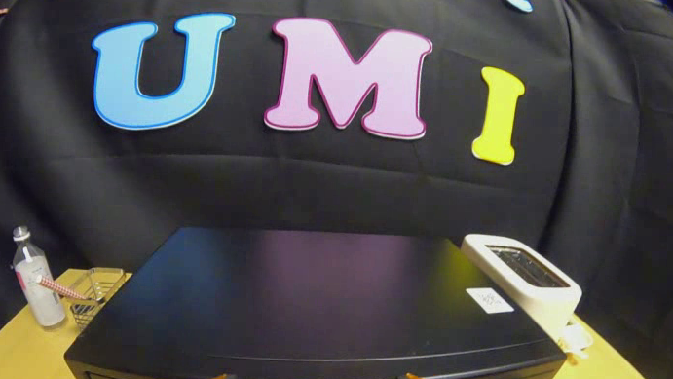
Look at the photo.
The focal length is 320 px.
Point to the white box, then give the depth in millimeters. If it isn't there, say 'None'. column 525, row 278, 343 mm
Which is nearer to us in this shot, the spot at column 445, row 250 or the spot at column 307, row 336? The spot at column 307, row 336
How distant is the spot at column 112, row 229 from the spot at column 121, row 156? Approx. 183 mm
